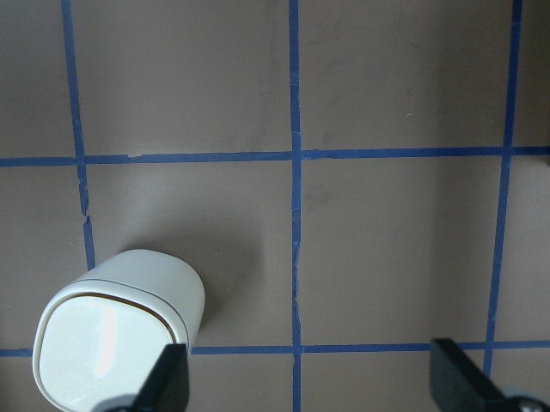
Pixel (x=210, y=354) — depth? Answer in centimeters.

The depth is 49.1 cm.

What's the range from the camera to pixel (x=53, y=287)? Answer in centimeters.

Maybe 47.6 cm.

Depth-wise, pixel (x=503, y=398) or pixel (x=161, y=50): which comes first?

Looks like pixel (x=503, y=398).

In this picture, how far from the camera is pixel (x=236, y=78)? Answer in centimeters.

Looks like 42.8 cm.

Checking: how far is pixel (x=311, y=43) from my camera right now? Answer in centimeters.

Roughly 42.1 cm.

